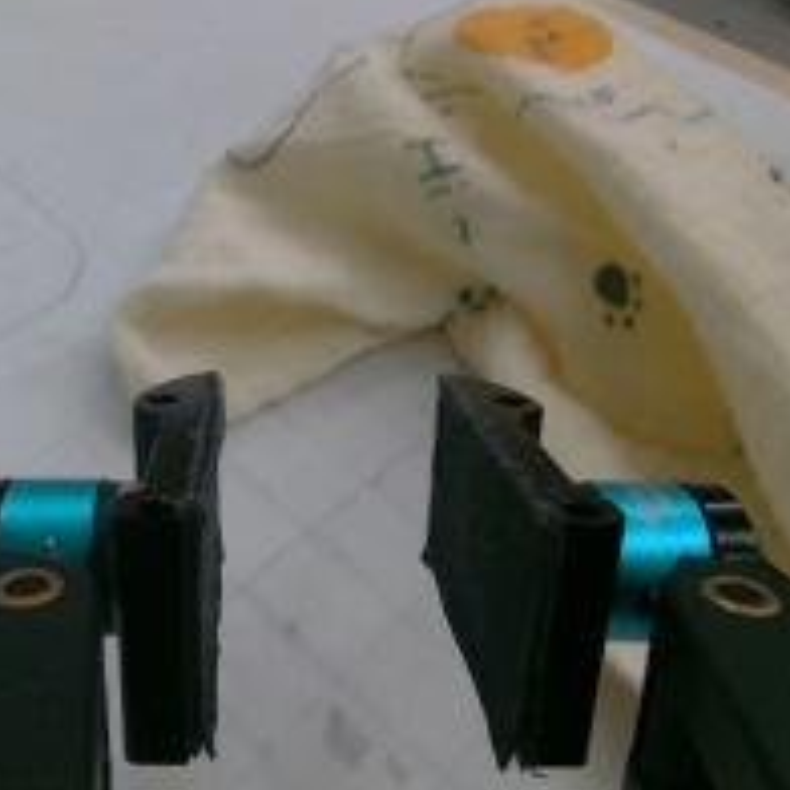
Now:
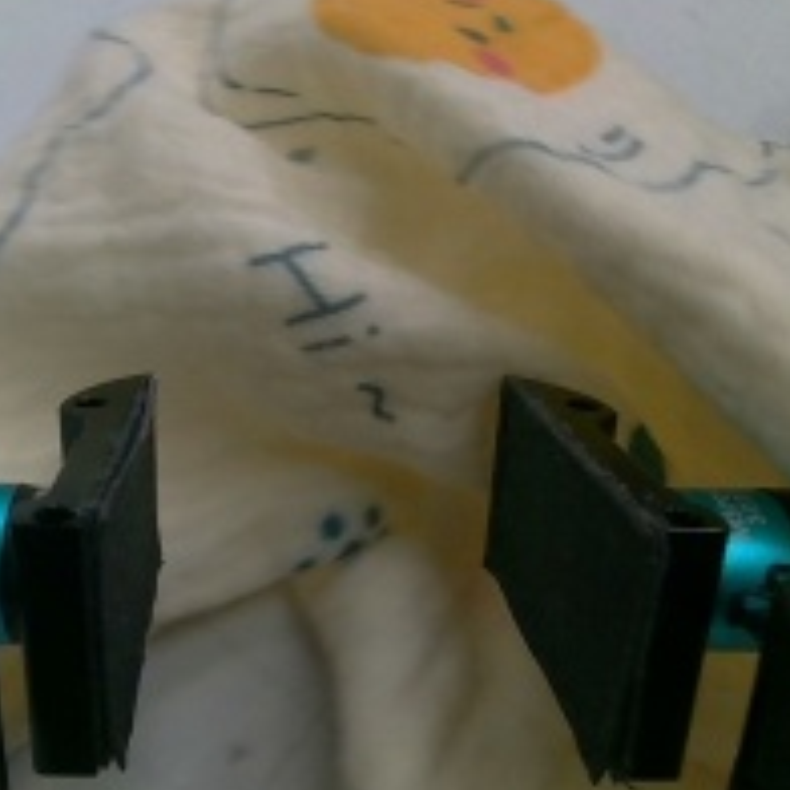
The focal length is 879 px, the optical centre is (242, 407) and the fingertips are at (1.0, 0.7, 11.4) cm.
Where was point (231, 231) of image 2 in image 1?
[398, 130]
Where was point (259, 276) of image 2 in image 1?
[408, 156]
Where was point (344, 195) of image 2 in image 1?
[466, 129]
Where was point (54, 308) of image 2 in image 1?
[307, 178]
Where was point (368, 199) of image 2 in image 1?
[479, 131]
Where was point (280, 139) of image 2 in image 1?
[434, 102]
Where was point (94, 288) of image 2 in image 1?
[327, 165]
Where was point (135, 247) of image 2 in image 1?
[349, 142]
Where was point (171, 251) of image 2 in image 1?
[366, 143]
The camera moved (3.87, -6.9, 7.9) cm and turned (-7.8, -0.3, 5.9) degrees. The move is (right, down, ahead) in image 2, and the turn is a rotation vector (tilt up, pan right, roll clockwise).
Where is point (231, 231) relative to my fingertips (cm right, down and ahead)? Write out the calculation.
Same point in image 1: (398, 130)
Lens distortion: small
Without the rotation = (398, 130) rotated by (7.8, 0.3, -5.9) degrees = (374, -25)
Shift in y = -25 - 231 = -256 px
Pixels from centre = -25 - 407 = -432 px
Depth = (focal length * move down - pixels from centre * move ahead) / shift = (879 * (-6.9) - (-432) * 7.9) / (-256) = (-6065.1 - (-3412.8)) / (-256) = -2652.3 / (-256) = 10.4 cm
Right of the camera = (x - centre x) * depth / focal length = (231 - 242) * 10.4 / 879 = -0.1 cm
Down from the camera = (y - centre y) * depth / focal length = (231 - 407) * 10.4 / 879 = -2.1 cm
Offset = (right, down, depth) - fingertips = (-0.1, -2.1, 10.4) - (1.0, 0.7, 11.4) = (-1.1, -2.8, -1.0) cm
Would the fingertips close on that exact spot? no
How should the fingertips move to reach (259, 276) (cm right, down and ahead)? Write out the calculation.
Same point in image 1: (408, 156)
Lens distortion: small
Without the rotation = (408, 156) rotated by (7.8, 0.3, -5.9) degrees = (387, 3)
Shift in y = 3 - 276 = -273 px
Pixels from centre = 3 - 407 = -404 px
Depth = (focal length * move down - pixels from centre * move ahead) / shift = (879 * (-6.9) - (-404) * 7.9) / (-273) = (-6065.1 - (-3191.6)) / (-273) = -2873.5 / (-273) = 10.5 cm
Right of the camera = (x - centre x) * depth / focal length = (259 - 242) * 10.5 / 879 = 0.2 cm
Down from the camera = (y - centre y) * depth / focal length = (276 - 407) * 10.5 / 879 = -1.6 cm
Offset = (right, down, depth) - fingertips = (0.2, -1.6, 10.5) - (1.0, 0.7, 11.4) = (-0.8, -2.3, -0.9) cm
Would the fingertips close on that exact spot? no
